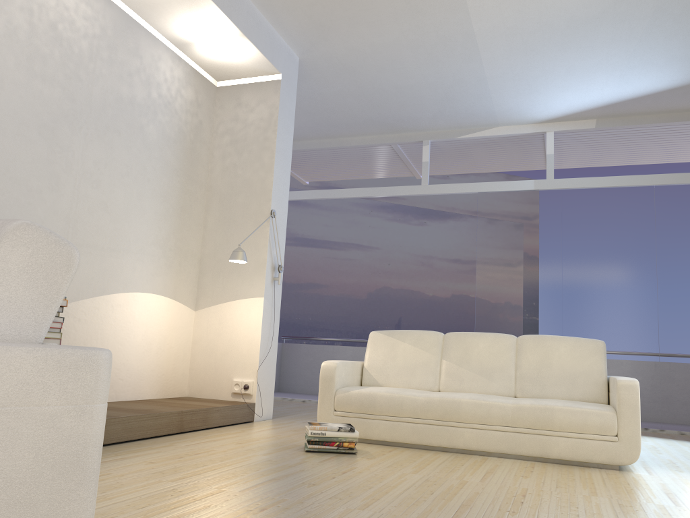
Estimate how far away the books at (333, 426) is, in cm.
387.2
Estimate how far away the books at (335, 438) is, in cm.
386.2
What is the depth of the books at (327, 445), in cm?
385.3
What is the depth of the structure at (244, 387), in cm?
526.9
